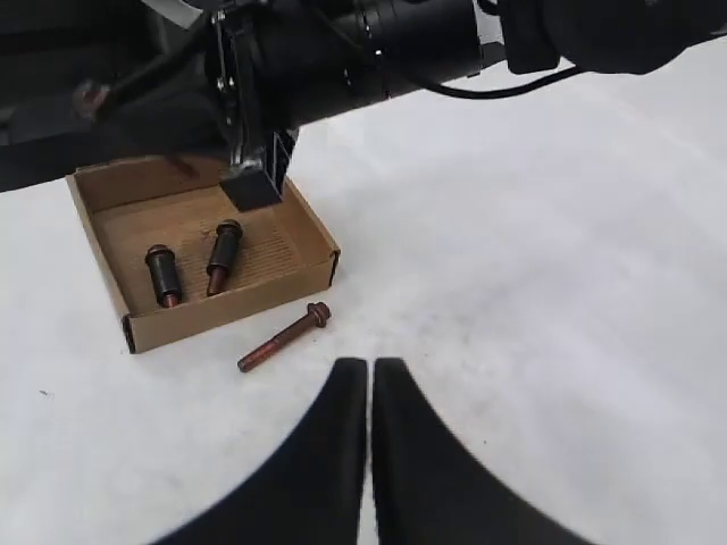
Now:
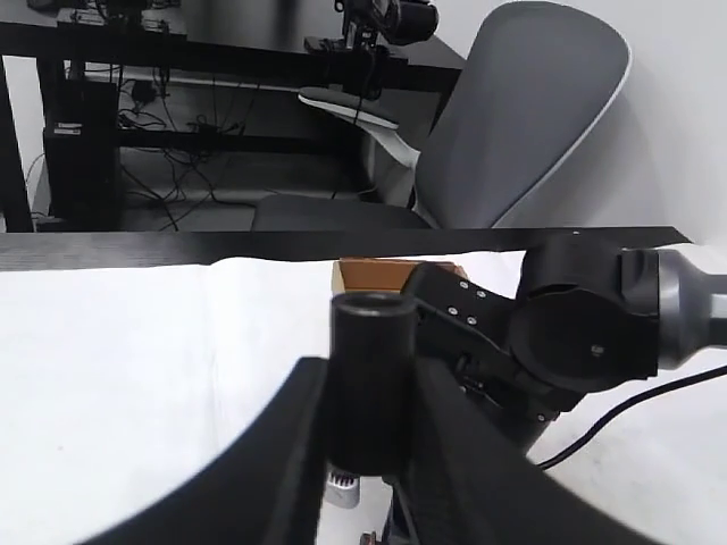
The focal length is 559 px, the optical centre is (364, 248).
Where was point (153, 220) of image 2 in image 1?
out of view
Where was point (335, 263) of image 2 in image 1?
[70, 180]
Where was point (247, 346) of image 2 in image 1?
out of view
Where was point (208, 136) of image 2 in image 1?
out of view
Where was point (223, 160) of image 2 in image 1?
out of view
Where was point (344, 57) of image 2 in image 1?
out of view
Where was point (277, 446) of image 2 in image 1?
on the gripper
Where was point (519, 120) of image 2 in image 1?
out of view
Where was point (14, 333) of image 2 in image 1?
out of view
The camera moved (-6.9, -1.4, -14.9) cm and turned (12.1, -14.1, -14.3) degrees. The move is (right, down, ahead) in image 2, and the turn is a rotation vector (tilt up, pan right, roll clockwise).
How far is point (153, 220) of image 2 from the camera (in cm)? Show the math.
Match in image 1: out of view, so can't triangulate
Depth by eye ≈ 183.0 cm
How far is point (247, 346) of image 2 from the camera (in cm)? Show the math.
Match in image 1: out of view, so can't triangulate
Depth by eye ≈ 54.2 cm
